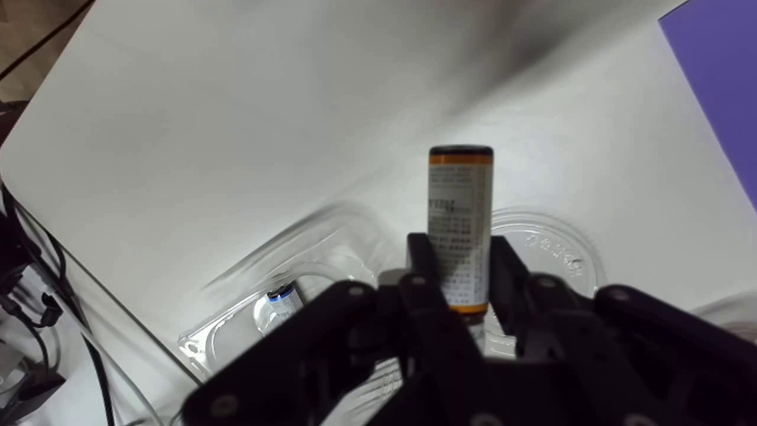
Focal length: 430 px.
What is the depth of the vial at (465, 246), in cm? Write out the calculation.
Actual span ≈ 2.0 cm
Edges: (433, 246), (490, 247)
Apparent span = √((490 - 433)² + (247 - 246)²) = 57 px
Distance from the camera = focal length × actual span / apparent span = 430 × 2.0 / 57 = 15.1 cm
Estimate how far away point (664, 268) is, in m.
0.31
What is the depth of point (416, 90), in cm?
29.9
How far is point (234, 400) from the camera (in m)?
0.08
